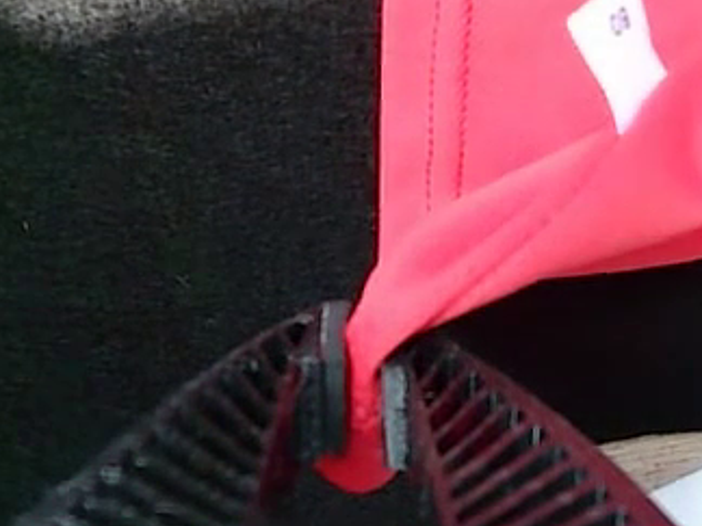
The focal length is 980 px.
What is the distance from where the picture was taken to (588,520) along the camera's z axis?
9.4 centimetres

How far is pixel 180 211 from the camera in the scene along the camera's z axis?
0.211 meters

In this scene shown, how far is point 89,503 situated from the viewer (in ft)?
0.318

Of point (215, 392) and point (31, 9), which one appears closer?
point (215, 392)

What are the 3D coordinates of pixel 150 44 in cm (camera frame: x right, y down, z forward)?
(-3.9, -4.3, 19.5)

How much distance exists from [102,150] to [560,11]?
9.7 cm

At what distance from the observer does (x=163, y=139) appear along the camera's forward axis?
20.4 centimetres

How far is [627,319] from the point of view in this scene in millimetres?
226

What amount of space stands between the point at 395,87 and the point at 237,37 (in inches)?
1.27

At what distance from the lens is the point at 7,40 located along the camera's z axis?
0.198m

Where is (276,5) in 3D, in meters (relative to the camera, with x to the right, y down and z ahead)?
(-0.014, -0.050, 0.189)

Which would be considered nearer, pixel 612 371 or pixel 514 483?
pixel 514 483

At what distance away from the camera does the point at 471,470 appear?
0.105m

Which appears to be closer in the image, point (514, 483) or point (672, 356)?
point (514, 483)

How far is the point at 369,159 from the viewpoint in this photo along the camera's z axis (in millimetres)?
202

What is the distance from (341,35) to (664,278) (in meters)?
0.093

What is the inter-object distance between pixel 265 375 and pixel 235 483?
0.082 ft

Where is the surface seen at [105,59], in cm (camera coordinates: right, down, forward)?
(-4.8, -4.0, 19.8)

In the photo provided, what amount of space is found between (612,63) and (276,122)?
2.67 inches

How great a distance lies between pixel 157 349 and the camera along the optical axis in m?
0.227

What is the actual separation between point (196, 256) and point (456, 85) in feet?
0.223
